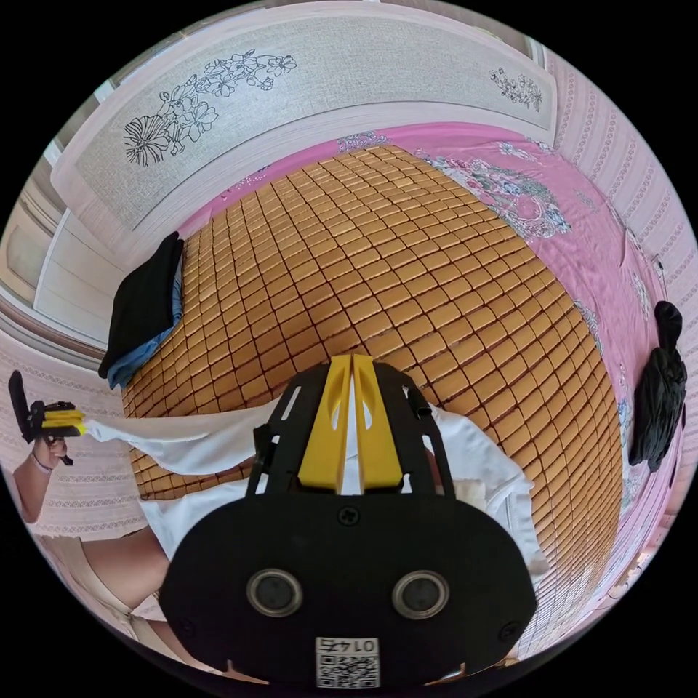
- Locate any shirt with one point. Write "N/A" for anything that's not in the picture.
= (472,451)
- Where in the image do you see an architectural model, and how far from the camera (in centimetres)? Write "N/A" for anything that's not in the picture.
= N/A
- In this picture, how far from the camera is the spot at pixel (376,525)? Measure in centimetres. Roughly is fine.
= 4
